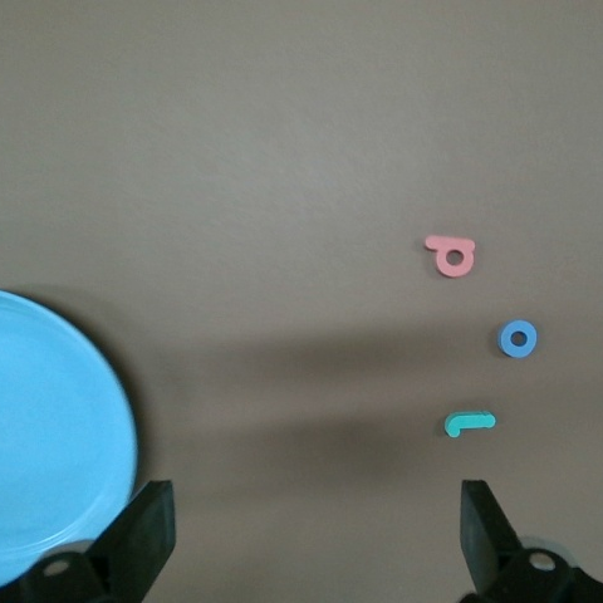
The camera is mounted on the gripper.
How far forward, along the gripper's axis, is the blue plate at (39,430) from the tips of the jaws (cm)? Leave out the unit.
14
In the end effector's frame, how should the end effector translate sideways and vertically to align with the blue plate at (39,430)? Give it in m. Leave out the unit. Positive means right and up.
(-0.19, -0.03)
